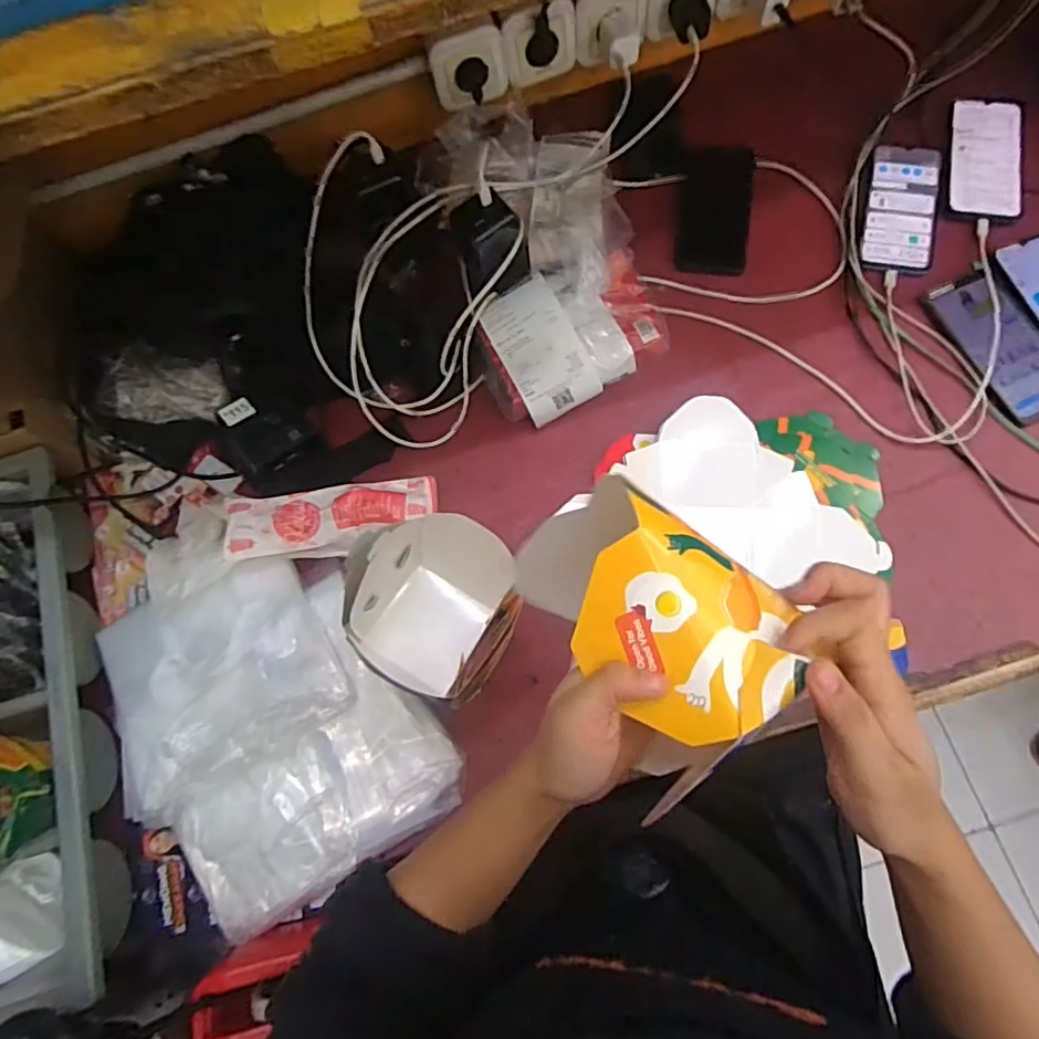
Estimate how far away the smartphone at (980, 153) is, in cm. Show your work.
Edge pixels: (986, 100), (984, 218)
Actual span across the line of sight: about 13.3 cm
Apparent span = sqrt((986 - 984)^2 + (218 - 100)^2) = 118 px
Focal length: about 630 px
Distance = focal length * actual span / apparent span = 630 * 13.3 / 118 = 71.0 cm
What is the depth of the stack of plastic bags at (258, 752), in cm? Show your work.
Edge pixels: (138, 607), (330, 892)
Actual span across the line of sight: about 31.9 cm
Apparent span = sqrt((330 - 138)^2 + (892 - 607)^2) = 344 px
Distance = focal length * actual span / apparent span = 630 * 31.9 / 344 = 58.4 cm
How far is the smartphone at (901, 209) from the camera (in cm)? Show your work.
Edge pixels: (907, 148), (894, 271)
Actual span across the line of sight: about 13.7 cm
Apparent span = sqrt((907 - 894)^2 + (271 - 148)^2) = 124 px
Distance = focal length * actual span / apparent span = 630 * 13.7 / 124 = 69.6 cm
